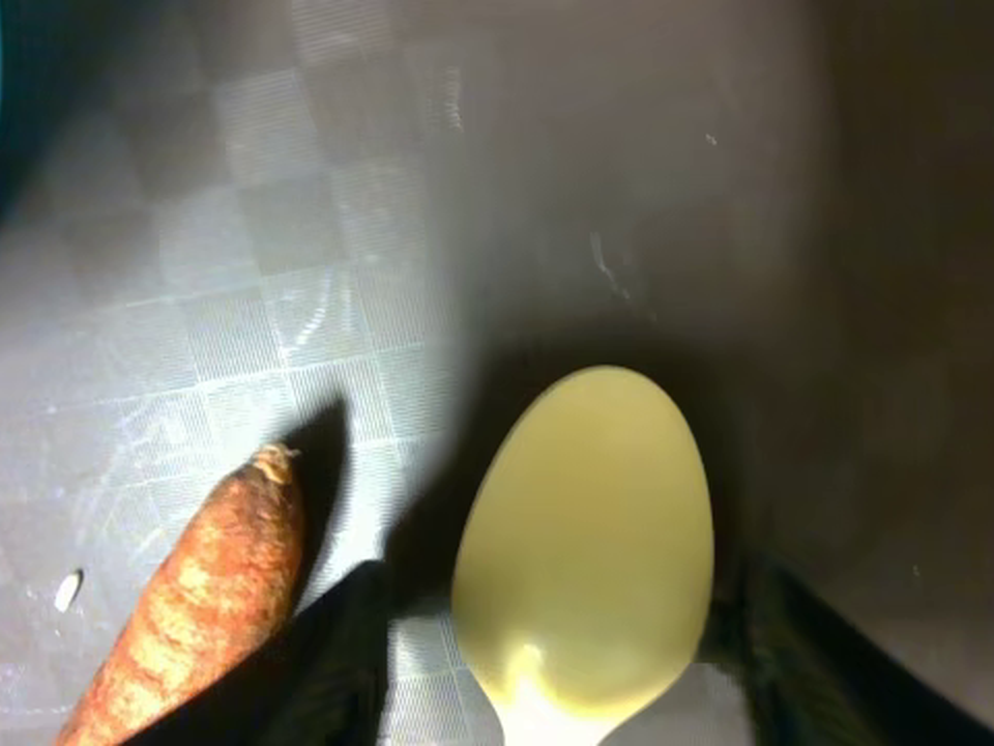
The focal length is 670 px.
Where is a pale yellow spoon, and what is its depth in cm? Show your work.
Location: (582, 581)
Endpoints: (458, 556), (711, 556)
Size in the image = 711 − 458 = 253 px
Physical size ≈ 3.1 cm
Depth = focal length × physical size / size in the image = 670 × 3.1 / 253 = 8.2 cm
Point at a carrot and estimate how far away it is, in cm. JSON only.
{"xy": [218, 593], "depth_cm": 8.0}
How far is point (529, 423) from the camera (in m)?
0.08
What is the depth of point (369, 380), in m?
0.09
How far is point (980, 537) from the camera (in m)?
0.09
